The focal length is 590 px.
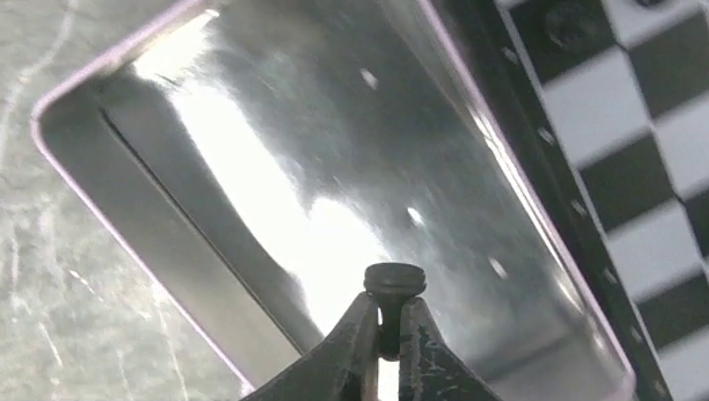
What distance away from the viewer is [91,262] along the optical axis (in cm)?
24.1

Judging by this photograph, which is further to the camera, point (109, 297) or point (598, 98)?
point (109, 297)

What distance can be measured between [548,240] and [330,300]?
0.093m

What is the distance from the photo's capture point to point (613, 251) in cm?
22.1

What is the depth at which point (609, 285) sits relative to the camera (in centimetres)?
22.5

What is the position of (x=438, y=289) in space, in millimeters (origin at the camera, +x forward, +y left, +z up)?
(241, -35, -37)

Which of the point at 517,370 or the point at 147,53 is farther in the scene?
the point at 517,370

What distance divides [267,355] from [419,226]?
3.40 inches

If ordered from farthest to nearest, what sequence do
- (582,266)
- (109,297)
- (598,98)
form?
(109,297), (582,266), (598,98)

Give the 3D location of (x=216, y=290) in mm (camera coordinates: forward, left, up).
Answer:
(243, 55, -37)

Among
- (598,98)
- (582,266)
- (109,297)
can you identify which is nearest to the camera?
(598,98)

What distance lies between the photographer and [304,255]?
0.777ft

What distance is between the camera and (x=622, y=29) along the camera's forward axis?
0.641 ft

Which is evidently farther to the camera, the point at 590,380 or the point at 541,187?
the point at 590,380

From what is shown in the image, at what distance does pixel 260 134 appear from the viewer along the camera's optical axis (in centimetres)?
22.2

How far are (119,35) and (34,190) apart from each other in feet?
0.223

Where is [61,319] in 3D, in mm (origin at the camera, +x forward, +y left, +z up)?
(249, 118, -49)

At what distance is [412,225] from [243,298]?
0.076m

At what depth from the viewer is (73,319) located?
0.249 meters

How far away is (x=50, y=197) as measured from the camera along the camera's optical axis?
9.17 inches

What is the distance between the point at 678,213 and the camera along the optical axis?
21.5 cm

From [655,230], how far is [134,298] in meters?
0.210
